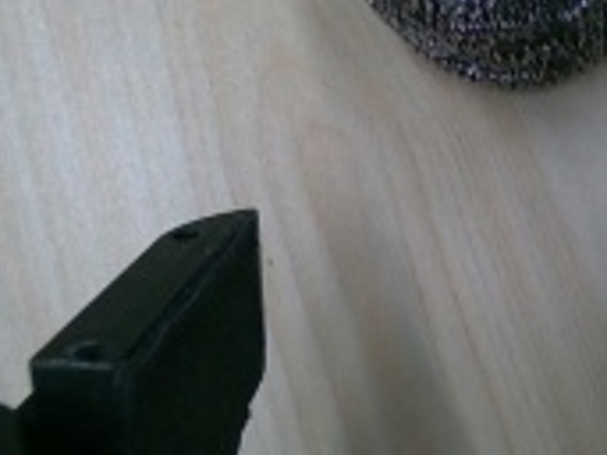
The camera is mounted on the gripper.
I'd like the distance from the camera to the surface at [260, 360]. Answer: 3.7 in
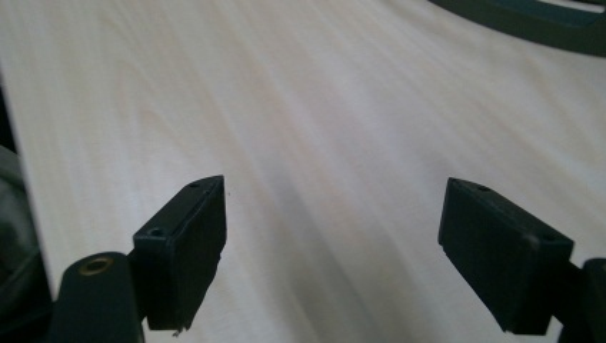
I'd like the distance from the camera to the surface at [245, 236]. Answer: 5.7 in
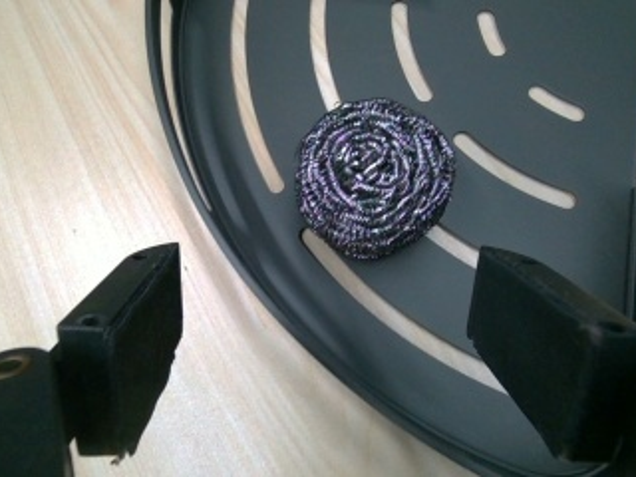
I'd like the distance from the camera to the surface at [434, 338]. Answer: 7.1 in
